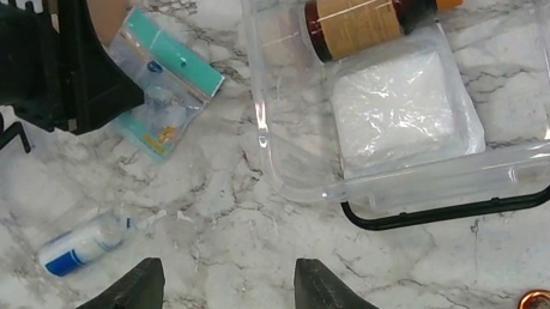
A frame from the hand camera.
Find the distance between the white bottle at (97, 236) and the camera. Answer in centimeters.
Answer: Approximately 41 centimeters.
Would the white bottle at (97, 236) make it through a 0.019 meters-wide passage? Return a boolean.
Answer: False
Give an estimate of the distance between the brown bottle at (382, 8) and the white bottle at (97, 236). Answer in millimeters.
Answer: Approximately 290 millimeters.
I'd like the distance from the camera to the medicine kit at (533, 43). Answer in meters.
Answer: Approximately 0.30 meters.
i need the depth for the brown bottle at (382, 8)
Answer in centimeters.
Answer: Approximately 30 centimeters.
